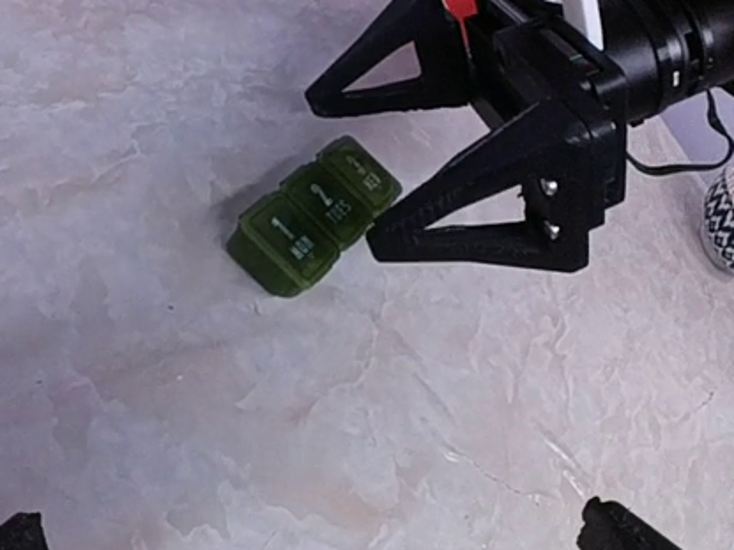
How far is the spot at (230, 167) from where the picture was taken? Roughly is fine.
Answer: The distance from the camera to the spot at (230, 167) is 29 centimeters.
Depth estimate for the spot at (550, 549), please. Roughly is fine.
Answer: The picture puts the spot at (550, 549) at a depth of 29 centimeters.
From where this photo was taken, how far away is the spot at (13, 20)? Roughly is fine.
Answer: As far as I can tell, the spot at (13, 20) is 26 centimeters from the camera.
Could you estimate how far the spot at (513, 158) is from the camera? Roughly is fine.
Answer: Along the camera's viewing axis, the spot at (513, 158) is 19 centimeters out.
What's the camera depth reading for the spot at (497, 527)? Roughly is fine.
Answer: In camera coordinates, the spot at (497, 527) has a depth of 28 centimeters.
